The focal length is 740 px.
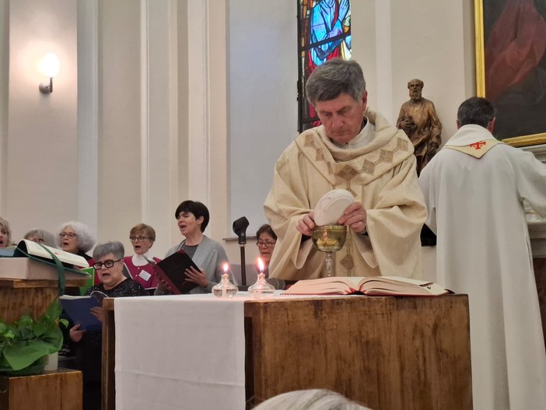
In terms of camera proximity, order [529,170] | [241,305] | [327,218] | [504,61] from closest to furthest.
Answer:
[241,305], [327,218], [529,170], [504,61]

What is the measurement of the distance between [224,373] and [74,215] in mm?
7028

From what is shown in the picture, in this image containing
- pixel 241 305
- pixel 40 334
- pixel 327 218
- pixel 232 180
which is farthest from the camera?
pixel 232 180

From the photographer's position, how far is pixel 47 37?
28.6 ft

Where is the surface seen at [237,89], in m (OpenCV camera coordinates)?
(-0.45, -1.45, 9.28)

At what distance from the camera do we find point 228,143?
912 centimetres

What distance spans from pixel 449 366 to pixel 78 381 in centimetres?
161

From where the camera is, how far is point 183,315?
2.32m

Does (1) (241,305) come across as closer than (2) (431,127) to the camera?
Yes

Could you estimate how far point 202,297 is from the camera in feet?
8.18

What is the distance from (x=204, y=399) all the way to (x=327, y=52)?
7.27 metres

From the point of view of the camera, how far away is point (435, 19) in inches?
248

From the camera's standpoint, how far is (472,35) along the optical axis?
608 cm

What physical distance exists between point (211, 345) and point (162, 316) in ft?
0.98

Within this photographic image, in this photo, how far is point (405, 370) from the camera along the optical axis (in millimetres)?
2301

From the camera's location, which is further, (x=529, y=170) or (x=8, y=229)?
(x=8, y=229)

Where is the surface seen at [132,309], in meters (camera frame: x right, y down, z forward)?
(-0.49, 0.36, 2.55)

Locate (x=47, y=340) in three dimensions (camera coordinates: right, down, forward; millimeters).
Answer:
(-966, 579, 3152)

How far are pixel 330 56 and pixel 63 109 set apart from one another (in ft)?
10.7

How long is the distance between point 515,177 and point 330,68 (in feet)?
7.12

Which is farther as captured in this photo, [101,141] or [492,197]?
[101,141]

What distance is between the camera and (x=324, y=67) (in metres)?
2.98

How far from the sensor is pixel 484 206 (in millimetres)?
4719
